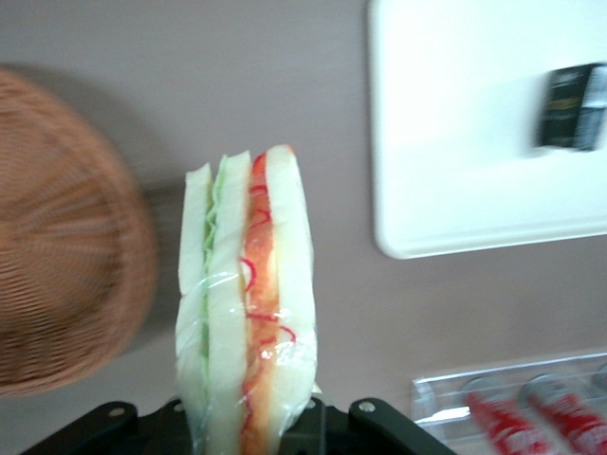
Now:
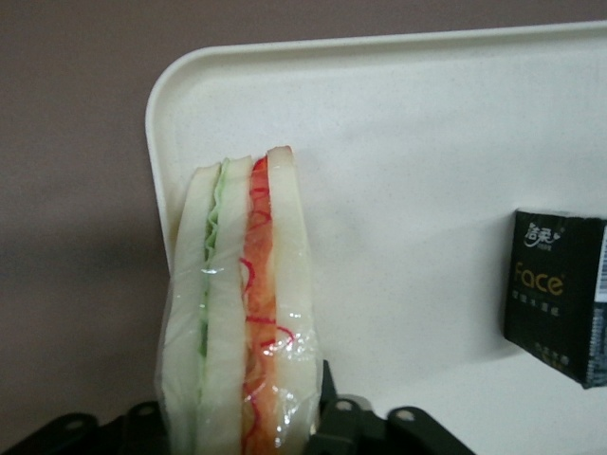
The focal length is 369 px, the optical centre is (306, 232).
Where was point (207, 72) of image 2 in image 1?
out of view
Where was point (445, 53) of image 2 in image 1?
out of view
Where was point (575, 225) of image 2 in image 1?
[579, 69]
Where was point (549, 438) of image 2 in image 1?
[546, 208]
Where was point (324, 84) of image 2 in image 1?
out of view
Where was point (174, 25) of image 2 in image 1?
out of view
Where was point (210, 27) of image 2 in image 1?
out of view
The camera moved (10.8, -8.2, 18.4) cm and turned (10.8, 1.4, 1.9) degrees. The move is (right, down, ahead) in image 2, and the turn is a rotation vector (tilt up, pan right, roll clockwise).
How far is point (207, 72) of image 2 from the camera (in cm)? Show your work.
In image 1: out of view, so can't triangulate
Depth by eye ~ 17.0 cm
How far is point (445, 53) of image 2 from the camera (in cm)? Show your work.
In image 1: out of view, so can't triangulate
Depth by eye ~ 18.5 cm
